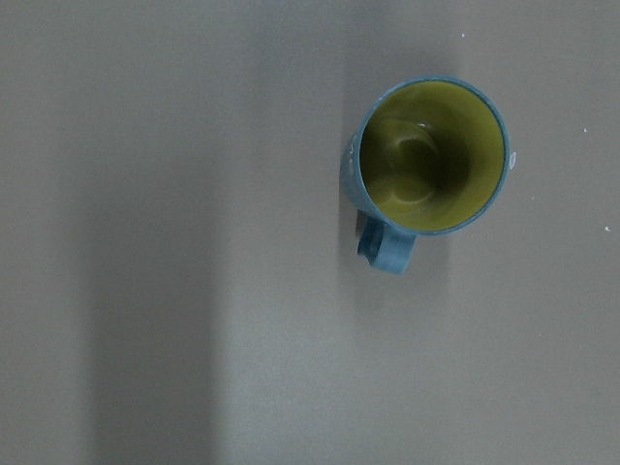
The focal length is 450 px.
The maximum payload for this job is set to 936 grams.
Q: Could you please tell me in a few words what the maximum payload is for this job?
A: 936 grams
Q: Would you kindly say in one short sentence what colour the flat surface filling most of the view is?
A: The surface is grey.
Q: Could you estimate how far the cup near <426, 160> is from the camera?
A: 0.335 m
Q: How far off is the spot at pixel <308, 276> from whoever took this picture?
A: 0.335 m
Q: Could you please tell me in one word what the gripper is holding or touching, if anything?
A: Nothing
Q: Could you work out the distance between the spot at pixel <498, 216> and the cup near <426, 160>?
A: 0.071 m
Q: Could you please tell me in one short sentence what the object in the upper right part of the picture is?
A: It is a mug with a handle.
